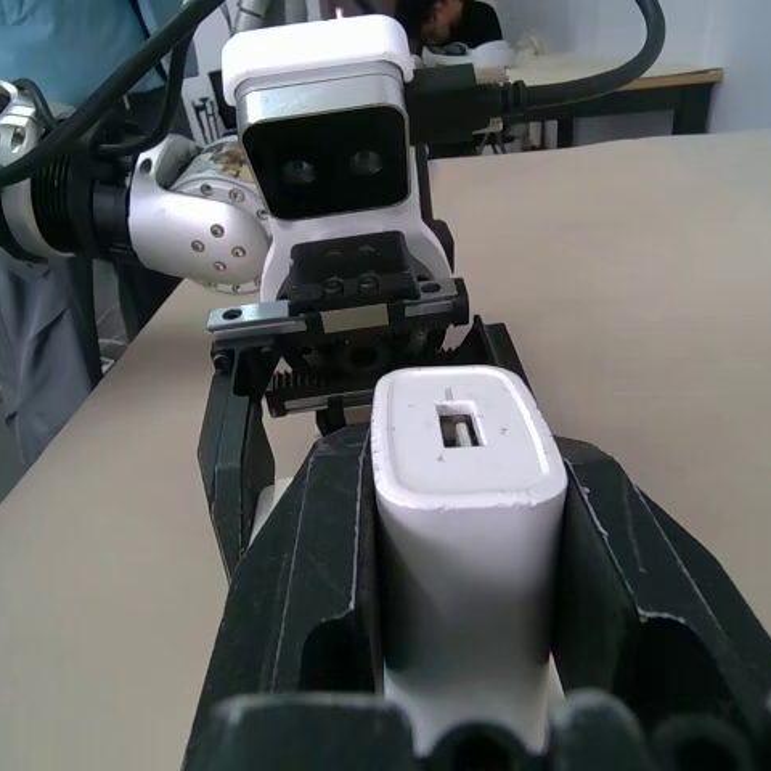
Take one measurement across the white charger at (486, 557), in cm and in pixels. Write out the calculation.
Real size ≈ 2.0 cm
Endpoints: (384, 557), (556, 557)
Size in the image = 556 - 384 = 172 px
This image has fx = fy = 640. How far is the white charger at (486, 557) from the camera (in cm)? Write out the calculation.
Depth = focal length * real size / size in the image = 640 * 2.0 / 172 = 7.4 cm
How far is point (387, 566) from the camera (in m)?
0.073
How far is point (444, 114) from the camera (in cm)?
16.6
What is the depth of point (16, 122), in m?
0.262
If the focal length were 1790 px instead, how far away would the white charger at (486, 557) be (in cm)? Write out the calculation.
Depth = focal length * real size / size in the image = 1790 * 2.0 / 172 = 20.8 cm
